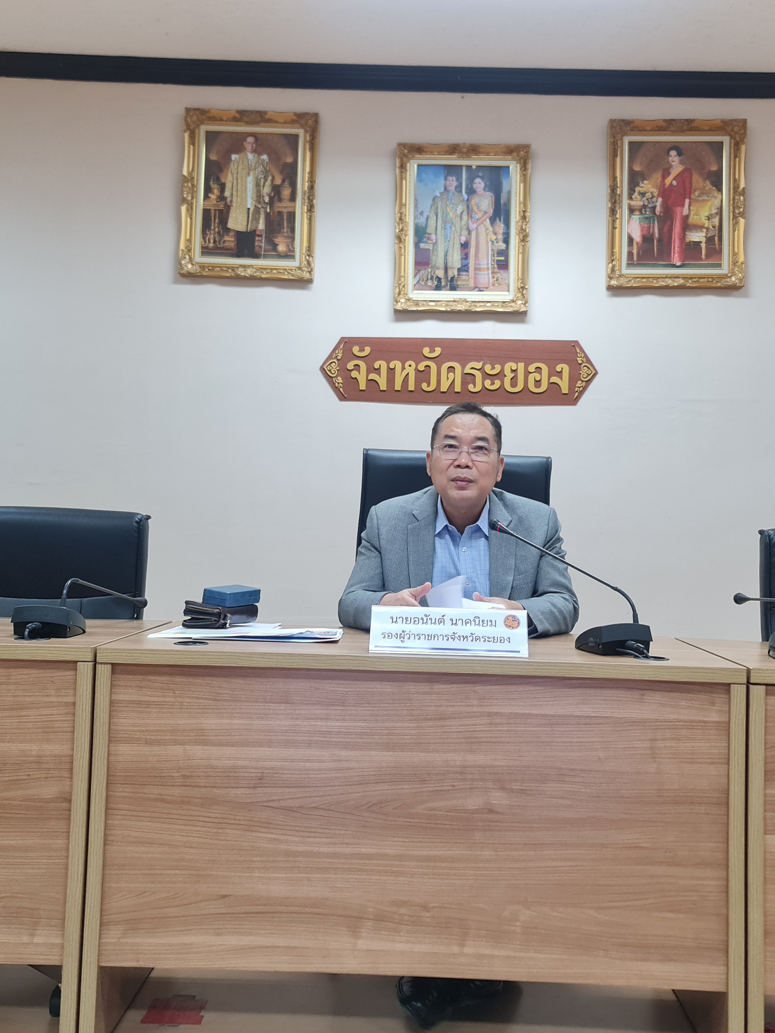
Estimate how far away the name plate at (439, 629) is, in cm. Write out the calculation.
Edge pixels: (370, 627), (528, 631)
Actual size across the line of sight ≈ 30.6 cm
Size in pixels = √((528 − 370)² + (631 − 627)²) = 158 px
Focal length ≈ 990 px
Distance = focal length × actual size ÷ size in pixels = 990 × 30.6 ÷ 158 = 191.7 cm
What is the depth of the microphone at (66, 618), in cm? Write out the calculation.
Edge pixels: (14, 636), (142, 597)
Actual size across the line of sight ≈ 29.2 cm
Size in pixels = √((142 − 14)² + (636 − 597)²) = 134 px
Distance = focal length × actual size ÷ size in pixels = 990 × 29.2 ÷ 134 = 215.7 cm
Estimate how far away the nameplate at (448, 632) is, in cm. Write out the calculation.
Edge pixels: (370, 625), (527, 629)
Actual size across the line of sight ≈ 30.3 cm
Size in pixels = √((527 − 370)² + (629 − 625)²) = 157 px
Distance = focal length × actual size ÷ size in pixels = 990 × 30.3 ÷ 157 = 191.1 cm
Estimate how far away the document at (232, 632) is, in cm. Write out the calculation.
Edge pixels: (149, 634), (341, 636)
Actual size across the line of sight ≈ 42.0 cm
Size in pixels = √((341 − 149)² + (636 − 634)²) = 192 px
Distance = focal length × actual size ÷ size in pixels = 990 × 42.0 ÷ 192 = 216.6 cm
